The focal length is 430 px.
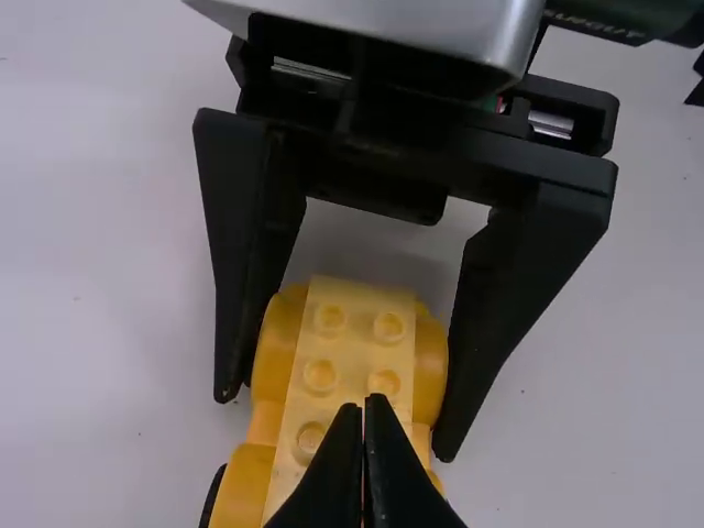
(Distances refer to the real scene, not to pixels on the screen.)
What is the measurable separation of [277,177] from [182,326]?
70 mm

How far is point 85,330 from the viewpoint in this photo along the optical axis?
0.143 m

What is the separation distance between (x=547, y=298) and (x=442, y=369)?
3.4cm

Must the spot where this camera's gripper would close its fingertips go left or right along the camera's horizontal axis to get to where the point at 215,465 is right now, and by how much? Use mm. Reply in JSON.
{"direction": "left", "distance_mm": 44}

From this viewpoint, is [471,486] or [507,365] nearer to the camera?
[471,486]

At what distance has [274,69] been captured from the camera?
0.106 metres

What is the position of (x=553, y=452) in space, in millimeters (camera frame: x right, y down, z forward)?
(65, 62, 144)

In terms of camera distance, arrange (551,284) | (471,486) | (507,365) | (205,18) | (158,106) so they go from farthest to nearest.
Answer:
(205,18)
(158,106)
(507,365)
(471,486)
(551,284)

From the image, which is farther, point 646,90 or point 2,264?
point 646,90

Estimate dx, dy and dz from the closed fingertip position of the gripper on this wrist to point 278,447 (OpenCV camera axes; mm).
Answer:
(-20, 7, 5)

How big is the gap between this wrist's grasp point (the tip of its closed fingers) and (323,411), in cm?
1.4

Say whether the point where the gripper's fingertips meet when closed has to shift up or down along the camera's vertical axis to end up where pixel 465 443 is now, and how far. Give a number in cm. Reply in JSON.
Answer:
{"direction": "down", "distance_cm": 2.3}

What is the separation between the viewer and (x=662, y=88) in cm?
29.3

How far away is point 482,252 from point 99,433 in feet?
0.415

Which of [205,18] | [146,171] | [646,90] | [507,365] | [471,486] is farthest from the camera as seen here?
[646,90]

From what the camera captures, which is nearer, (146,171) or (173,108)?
(146,171)

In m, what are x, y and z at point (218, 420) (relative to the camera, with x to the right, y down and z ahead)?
(-0.045, 0.048, 0.134)

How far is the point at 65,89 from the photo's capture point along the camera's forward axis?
208mm

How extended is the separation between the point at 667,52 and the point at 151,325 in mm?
397

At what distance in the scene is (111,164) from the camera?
185 mm

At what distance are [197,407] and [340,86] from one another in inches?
4.13

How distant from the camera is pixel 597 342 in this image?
0.560ft

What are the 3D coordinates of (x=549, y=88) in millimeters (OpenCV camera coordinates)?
(47, -45, 106)

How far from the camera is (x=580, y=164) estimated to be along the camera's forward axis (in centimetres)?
9.9

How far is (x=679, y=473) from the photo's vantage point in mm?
146

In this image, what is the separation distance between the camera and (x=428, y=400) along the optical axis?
0.387 feet

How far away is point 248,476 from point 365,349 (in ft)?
0.138
